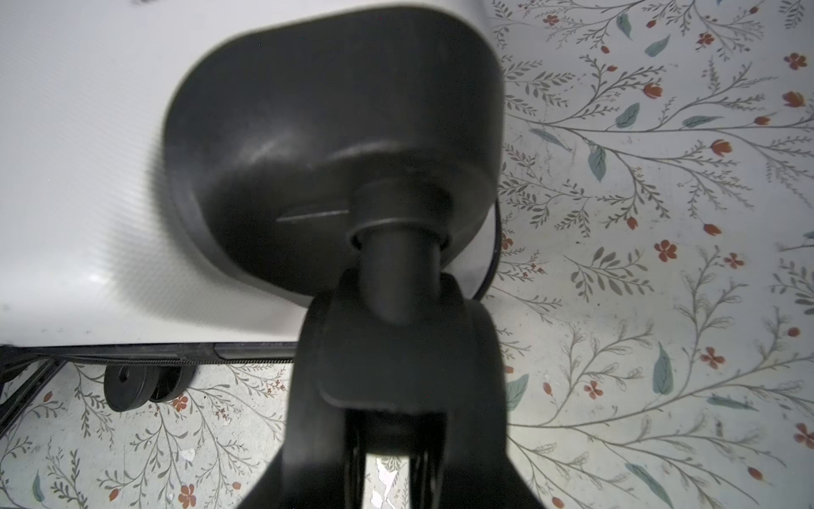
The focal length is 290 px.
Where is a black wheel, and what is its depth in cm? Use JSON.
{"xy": [131, 382], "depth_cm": 24.2}
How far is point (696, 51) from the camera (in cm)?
27.7
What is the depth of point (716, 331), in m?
0.22
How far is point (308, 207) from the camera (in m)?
0.06
